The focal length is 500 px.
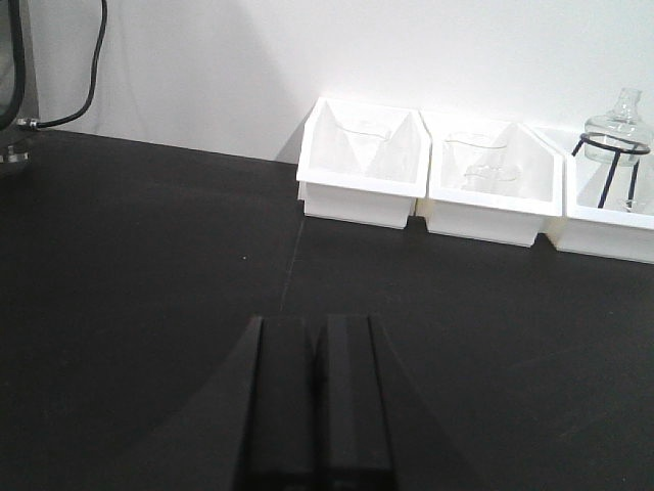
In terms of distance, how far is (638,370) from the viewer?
16.52 inches

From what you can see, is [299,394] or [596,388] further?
[596,388]

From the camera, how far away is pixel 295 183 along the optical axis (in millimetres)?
739

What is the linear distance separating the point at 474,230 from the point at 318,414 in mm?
575

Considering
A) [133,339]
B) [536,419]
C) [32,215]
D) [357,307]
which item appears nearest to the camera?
[536,419]

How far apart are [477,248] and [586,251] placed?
138mm

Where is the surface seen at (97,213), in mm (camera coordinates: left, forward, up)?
(243, 572, 10)

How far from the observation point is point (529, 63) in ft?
2.410

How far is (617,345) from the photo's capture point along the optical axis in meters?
0.451

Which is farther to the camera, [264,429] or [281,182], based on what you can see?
[281,182]

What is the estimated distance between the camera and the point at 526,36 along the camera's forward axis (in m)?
0.718

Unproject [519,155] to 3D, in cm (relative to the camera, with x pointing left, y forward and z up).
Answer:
(-28.4, 70.6, 9.2)

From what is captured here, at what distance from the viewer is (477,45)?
728 mm

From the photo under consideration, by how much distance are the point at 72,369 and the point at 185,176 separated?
39.3 centimetres

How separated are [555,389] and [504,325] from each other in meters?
0.080

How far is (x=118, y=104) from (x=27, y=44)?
168mm

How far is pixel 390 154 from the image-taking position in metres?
0.736

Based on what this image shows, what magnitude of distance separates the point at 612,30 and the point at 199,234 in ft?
2.049

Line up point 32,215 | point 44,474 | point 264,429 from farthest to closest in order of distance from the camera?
point 32,215, point 44,474, point 264,429

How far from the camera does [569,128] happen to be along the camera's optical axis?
0.774 metres

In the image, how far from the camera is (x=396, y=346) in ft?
1.359

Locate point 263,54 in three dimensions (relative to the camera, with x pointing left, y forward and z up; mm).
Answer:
(76, 752, 247)

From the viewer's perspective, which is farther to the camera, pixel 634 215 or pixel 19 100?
pixel 19 100
